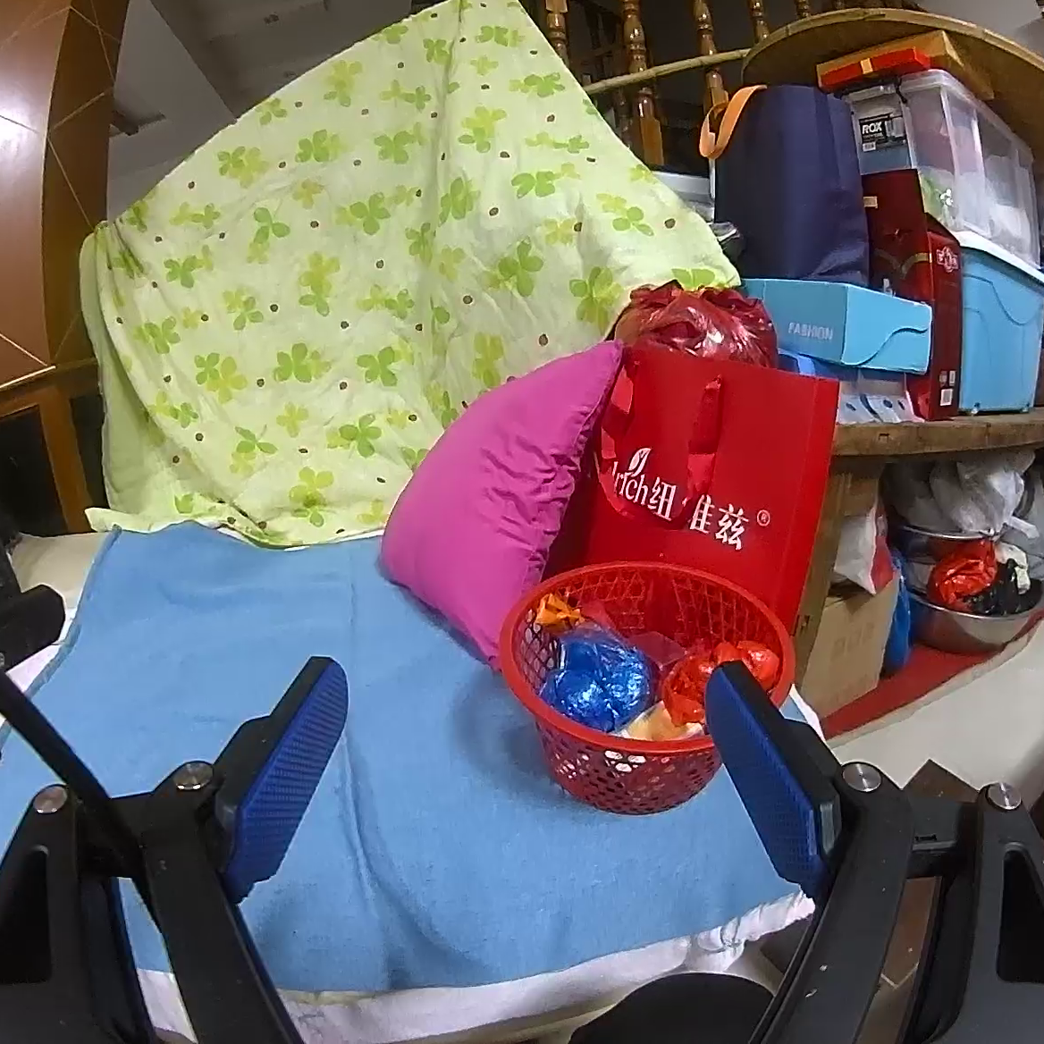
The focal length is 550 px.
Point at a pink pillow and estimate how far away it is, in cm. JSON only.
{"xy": [475, 521], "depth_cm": 63.5}
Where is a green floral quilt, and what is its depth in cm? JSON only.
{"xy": [484, 263], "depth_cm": 95.1}
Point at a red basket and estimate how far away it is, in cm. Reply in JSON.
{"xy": [624, 775], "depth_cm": 37.2}
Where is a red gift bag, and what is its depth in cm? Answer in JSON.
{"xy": [708, 460], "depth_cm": 51.0}
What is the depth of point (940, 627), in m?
1.053
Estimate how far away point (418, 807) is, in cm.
42.6
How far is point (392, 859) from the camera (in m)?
0.374
